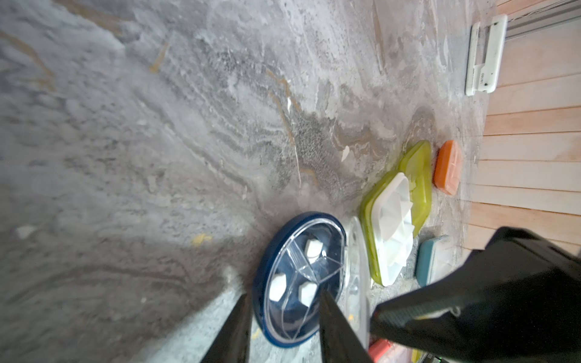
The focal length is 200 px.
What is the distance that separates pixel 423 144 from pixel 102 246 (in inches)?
10.74

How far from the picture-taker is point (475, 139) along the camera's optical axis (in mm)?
475

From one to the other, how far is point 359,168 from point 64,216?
0.557 ft

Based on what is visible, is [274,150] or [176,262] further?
[274,150]

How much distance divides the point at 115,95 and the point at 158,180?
1.16 inches

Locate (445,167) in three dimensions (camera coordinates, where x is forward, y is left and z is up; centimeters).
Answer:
(28.7, -22.6, 2.4)

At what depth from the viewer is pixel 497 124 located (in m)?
0.58

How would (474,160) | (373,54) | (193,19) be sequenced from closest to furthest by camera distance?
(193,19)
(373,54)
(474,160)

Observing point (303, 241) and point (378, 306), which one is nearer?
point (378, 306)

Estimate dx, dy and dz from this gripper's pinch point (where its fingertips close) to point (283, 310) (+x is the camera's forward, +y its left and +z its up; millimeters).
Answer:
(21, 1, -16)

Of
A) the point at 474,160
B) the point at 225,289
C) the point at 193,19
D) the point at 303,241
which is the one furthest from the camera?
the point at 474,160

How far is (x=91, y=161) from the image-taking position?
0.07 metres

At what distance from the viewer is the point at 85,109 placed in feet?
0.21

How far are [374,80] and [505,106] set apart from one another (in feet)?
2.26

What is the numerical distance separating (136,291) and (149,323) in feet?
0.05

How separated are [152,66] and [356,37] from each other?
0.14m

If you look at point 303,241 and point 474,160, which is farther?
point 474,160

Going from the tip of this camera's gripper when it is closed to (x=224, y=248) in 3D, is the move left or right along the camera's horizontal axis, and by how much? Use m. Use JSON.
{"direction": "left", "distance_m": 0.030}

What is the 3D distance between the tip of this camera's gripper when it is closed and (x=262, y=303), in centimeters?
1.7

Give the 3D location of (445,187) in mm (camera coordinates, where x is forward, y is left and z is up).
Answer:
(289, -228, -2)

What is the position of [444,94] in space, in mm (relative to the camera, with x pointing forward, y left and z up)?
(290, -228, 123)

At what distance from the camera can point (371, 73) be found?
0.16 metres

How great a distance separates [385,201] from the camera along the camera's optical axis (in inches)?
6.83

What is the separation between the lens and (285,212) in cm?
12.2

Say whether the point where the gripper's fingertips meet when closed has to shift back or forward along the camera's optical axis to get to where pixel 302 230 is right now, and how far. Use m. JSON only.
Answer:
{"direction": "forward", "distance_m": 0.022}

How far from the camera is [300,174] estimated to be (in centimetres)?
12.7

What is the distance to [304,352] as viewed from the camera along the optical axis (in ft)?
0.49
